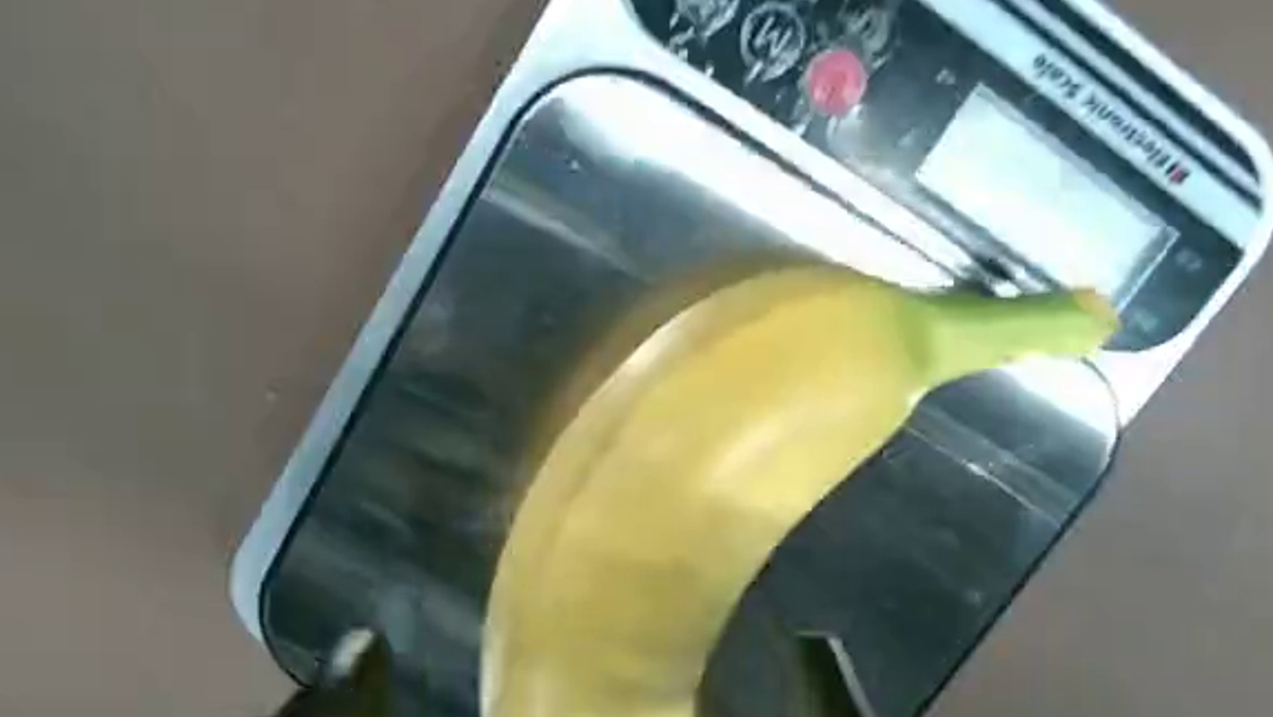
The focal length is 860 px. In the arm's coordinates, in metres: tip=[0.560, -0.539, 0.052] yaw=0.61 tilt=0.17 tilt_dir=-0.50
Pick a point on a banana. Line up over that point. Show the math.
Banana: pixel (657, 569)
Going straight down, the gripper lands at: (592, 660)
Error right in the picture: about 0.012 m
Error up in the picture: about 0.019 m
Picture right, in the arm's axes = (cos(yaw), sin(yaw)) = (cos(0.61), sin(0.61)) = (0.820, 0.573)
Picture up, in the arm's axes = (-sin(yaw), cos(yaw)) = (-0.573, 0.820)
Move = error right * picture right + error up * picture up = 0.012 * (0.820, 0.573) + 0.019 * (-0.573, 0.820) = (-0.001, 0.022) m
Goal = tip + move = (0.560, -0.539) + (-0.001, 0.022) = (0.559, -0.517) m
Distance to move = sqrt((-0.001)^2 + 0.022^2) = 0.022 m
Lined up already (within 0.02 m)? 0.022 >= 0.02, so no
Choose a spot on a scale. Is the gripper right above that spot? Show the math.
Scale: pixel (480, 391)
Going straight down, the gripper lands at: (592, 660)
Error right in the picture: about -0.022 m
Error up in the picture: about 0.042 m
Picture right, in the arm's axes = (cos(yaw), sin(yaw)) = (cos(0.61), sin(0.61)) = (0.820, 0.573)
Picture up, in the arm's axes = (-sin(yaw), cos(yaw)) = (-0.573, 0.820)
Move = error right * picture right + error up * picture up = -0.022 * (0.820, 0.573) + 0.042 * (-0.573, 0.820) = (-0.042, 0.022) m
Goal = tip + move = (0.560, -0.539) + (-0.042, 0.022) = (0.518, -0.517) m
Distance to move = sqrt((-0.042)^2 + 0.022^2) = 0.047 m
Lined up (within 0.02 m)? 0.047 >= 0.02, so no
